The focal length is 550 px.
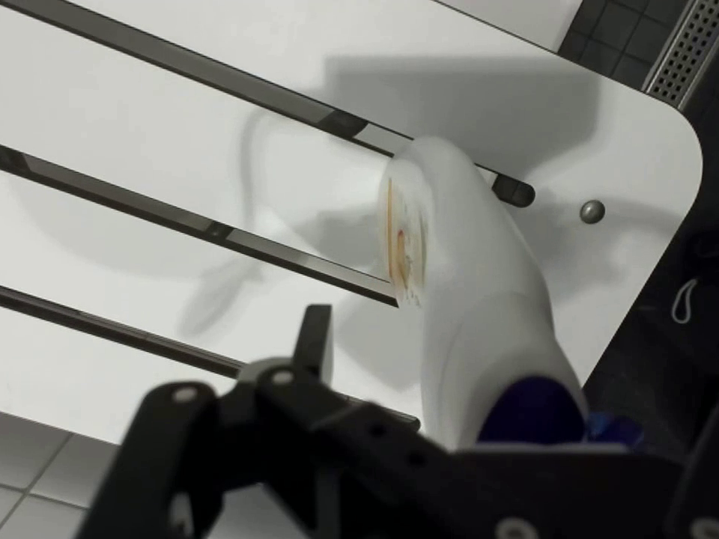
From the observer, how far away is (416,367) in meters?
0.37

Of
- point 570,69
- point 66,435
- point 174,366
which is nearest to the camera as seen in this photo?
point 570,69

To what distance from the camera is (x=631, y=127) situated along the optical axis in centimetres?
31.0

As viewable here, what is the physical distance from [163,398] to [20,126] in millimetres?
276

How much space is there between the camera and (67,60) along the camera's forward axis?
0.985ft

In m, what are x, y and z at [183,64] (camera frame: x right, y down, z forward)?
(-0.096, -0.112, 0.305)

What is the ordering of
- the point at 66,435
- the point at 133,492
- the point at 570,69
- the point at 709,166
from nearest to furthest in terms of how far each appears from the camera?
the point at 133,492
the point at 570,69
the point at 66,435
the point at 709,166

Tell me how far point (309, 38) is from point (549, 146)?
14.8 cm

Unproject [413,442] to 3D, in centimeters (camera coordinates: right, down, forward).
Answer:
(0.9, 2.8, 8.9)

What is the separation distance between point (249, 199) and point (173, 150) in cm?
5.0

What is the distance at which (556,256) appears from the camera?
341 mm

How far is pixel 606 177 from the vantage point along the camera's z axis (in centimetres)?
32.1

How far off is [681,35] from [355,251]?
69.0cm

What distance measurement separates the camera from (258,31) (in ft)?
0.96

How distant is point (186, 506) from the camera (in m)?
0.08

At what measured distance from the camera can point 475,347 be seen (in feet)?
0.42

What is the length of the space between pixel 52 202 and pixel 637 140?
343 mm

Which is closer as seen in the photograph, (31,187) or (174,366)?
(31,187)

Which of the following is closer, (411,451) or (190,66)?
(411,451)

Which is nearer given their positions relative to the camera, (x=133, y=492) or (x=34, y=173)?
(x=133, y=492)

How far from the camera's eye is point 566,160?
12.50 inches

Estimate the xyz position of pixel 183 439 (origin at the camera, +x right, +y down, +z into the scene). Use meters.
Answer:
(-0.030, 0.029, 0.096)

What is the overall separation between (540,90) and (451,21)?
2.46 inches
